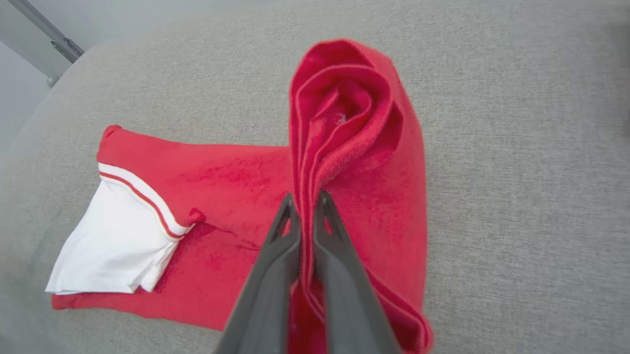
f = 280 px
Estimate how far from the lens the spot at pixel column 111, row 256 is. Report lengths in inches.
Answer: 8.6 in, roughly.
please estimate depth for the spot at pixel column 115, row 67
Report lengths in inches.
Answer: Somewhere near 16.2 in.
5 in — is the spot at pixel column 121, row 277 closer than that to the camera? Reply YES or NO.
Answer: NO
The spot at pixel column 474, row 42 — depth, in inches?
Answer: Maybe 9.8 in.
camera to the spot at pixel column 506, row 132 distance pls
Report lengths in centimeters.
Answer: Depth: 20.3 cm.
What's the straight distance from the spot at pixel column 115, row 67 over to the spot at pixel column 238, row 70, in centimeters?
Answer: roughly 24.8 cm
